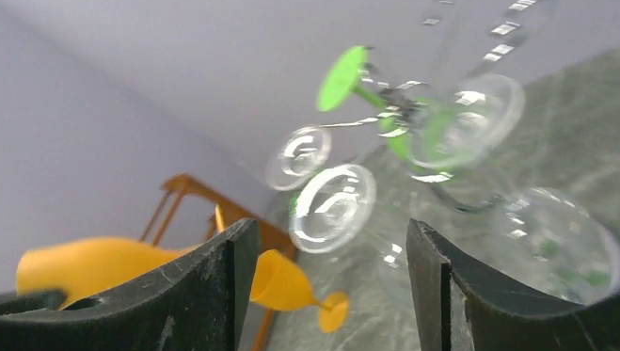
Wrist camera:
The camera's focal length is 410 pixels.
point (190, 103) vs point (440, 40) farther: Point (190, 103)
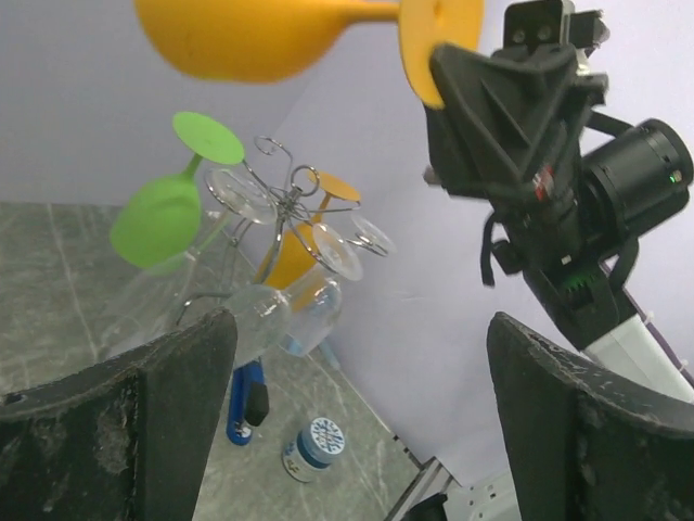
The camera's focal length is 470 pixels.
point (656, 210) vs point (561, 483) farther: Point (656, 210)
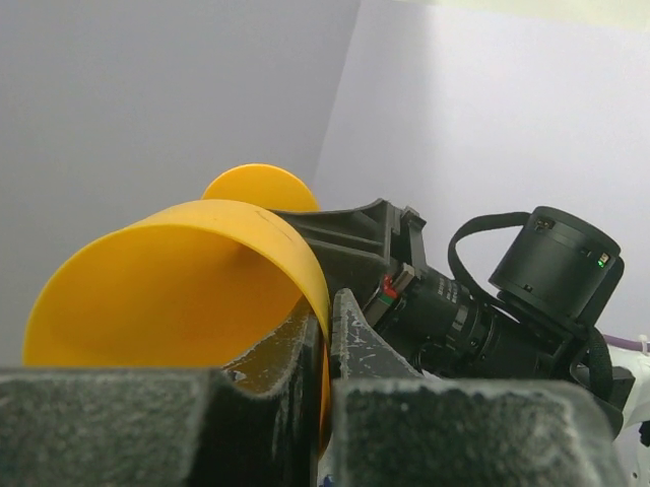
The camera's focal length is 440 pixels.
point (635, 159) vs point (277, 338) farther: Point (635, 159)
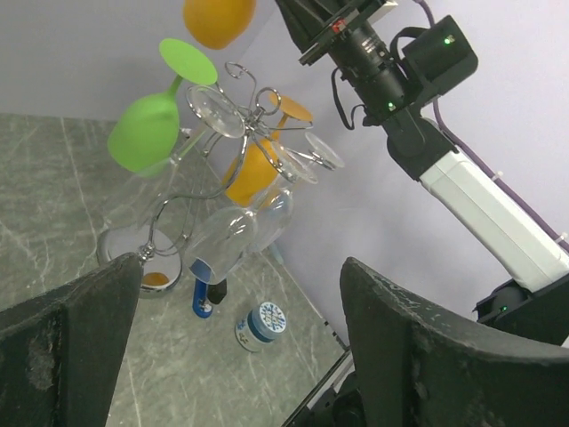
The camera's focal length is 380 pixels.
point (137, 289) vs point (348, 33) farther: Point (348, 33)
